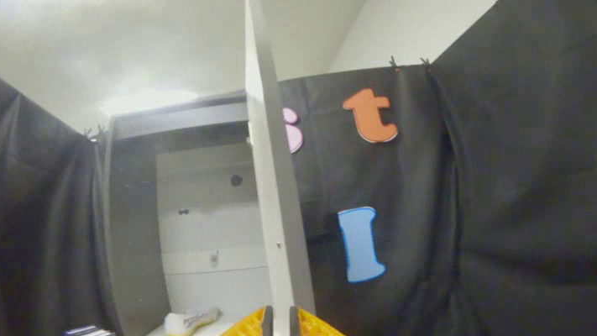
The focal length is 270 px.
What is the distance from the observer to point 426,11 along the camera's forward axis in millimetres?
1000

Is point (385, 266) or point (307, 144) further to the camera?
point (307, 144)

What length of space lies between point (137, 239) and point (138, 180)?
0.640ft

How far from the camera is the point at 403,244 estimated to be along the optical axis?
0.875 meters

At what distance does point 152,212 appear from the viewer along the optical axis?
29.27 inches

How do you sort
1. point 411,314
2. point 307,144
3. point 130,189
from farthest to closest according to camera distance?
1. point 307,144
2. point 411,314
3. point 130,189

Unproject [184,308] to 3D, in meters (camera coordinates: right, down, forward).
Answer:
(-0.349, 0.486, 0.685)

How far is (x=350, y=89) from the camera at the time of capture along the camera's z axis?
111.1 cm

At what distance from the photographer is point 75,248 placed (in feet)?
2.475

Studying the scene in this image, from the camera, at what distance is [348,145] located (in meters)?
1.035

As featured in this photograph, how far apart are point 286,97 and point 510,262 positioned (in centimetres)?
109.8

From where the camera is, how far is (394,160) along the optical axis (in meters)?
0.983

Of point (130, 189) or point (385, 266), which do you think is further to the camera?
point (385, 266)

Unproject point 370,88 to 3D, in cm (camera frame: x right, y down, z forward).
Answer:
(30.3, -38.7, 108.9)

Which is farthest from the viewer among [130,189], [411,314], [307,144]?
[307,144]

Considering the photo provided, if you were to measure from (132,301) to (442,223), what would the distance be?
3.228ft

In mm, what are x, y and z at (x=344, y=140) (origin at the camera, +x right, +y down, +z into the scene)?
(177, -122, 1045)

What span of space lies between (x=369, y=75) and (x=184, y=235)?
1023mm

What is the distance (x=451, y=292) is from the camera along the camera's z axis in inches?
30.88

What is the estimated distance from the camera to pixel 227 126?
63.7 centimetres

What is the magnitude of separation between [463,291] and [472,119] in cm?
68.7

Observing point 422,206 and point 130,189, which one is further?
point 422,206

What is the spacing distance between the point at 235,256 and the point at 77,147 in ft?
3.028
